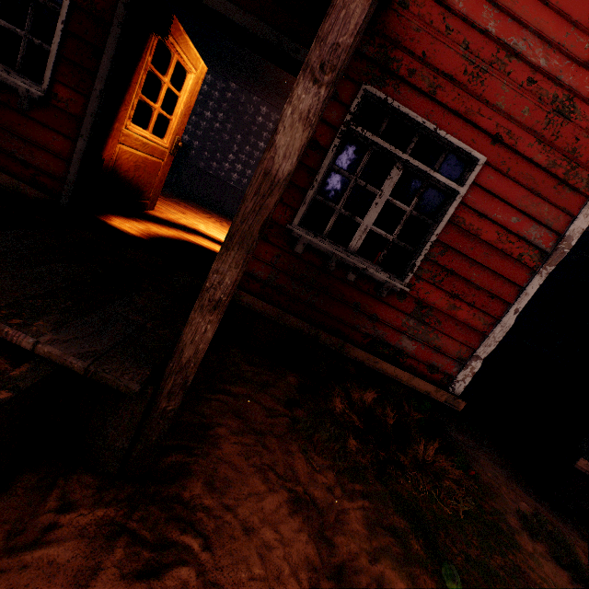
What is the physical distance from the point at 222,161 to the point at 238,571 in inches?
428

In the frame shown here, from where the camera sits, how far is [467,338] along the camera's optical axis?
3.44m

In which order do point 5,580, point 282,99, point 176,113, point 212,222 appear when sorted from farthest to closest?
1. point 282,99
2. point 212,222
3. point 176,113
4. point 5,580

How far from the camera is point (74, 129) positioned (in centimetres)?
288

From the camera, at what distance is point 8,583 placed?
1.20 meters

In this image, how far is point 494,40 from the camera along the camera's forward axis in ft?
8.77

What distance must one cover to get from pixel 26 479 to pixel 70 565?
48cm

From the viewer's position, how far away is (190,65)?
12.1 ft

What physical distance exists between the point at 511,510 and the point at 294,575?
3.00 m

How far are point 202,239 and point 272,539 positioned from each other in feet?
12.5

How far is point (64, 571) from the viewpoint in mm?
1302

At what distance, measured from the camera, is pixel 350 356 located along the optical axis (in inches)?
134

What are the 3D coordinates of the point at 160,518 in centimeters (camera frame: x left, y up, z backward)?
(71, -118, -156)

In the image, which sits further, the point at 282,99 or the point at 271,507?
the point at 282,99

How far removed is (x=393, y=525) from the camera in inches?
88.7

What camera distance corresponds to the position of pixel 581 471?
12.2ft

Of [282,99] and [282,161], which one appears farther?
[282,99]

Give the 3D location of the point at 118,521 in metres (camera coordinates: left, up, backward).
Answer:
(0.90, -1.16, -1.51)

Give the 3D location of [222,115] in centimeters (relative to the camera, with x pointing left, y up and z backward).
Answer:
(243, 602, -990)

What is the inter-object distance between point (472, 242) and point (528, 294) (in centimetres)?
90

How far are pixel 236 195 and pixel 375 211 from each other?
8.43 m

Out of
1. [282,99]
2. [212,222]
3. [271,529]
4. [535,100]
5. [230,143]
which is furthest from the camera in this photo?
[230,143]

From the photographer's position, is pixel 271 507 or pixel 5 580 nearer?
pixel 5 580
